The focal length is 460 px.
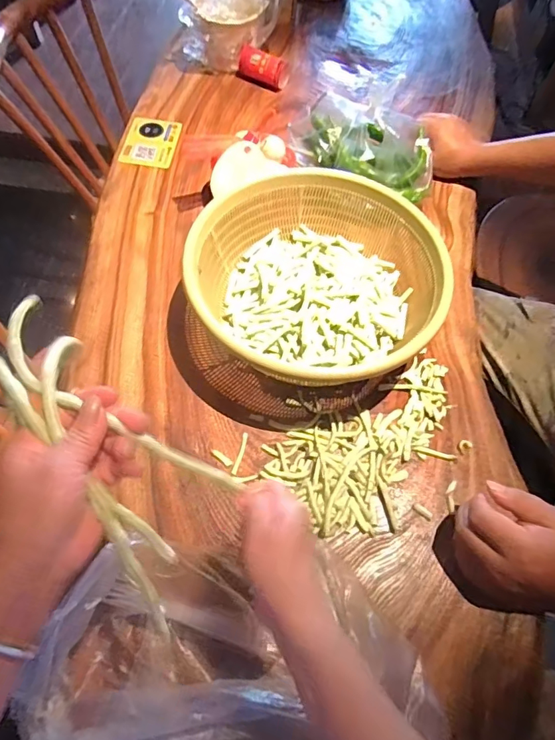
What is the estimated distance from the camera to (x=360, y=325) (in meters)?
0.586

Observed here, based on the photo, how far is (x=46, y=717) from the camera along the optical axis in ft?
1.354

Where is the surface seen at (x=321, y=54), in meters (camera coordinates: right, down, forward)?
(0.097, -0.693, 1.020)

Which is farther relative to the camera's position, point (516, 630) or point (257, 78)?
point (257, 78)

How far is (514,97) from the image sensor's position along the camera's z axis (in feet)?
6.735

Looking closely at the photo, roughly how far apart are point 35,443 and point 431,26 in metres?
1.305

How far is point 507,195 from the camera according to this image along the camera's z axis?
1145mm

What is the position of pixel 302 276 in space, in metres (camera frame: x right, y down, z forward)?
(0.034, -0.128, 0.631)

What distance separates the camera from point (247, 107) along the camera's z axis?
905 millimetres

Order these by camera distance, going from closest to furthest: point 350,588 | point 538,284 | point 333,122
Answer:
1. point 350,588
2. point 333,122
3. point 538,284

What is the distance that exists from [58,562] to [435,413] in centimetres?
46.8

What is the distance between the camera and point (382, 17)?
1.124 m

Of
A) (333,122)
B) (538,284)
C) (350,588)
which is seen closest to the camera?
(350,588)

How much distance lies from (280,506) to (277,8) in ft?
3.301

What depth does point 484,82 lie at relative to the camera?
0.977 meters

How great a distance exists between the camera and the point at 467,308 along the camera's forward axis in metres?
0.693

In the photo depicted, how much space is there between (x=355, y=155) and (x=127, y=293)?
1.358 feet

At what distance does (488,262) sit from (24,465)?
3.714 feet

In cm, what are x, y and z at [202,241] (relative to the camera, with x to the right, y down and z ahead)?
(-9.4, -16.1, 58.0)

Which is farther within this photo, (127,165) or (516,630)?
(127,165)

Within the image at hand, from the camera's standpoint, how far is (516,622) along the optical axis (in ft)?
1.564

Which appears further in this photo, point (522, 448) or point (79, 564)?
point (522, 448)

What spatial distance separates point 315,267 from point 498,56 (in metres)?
2.132
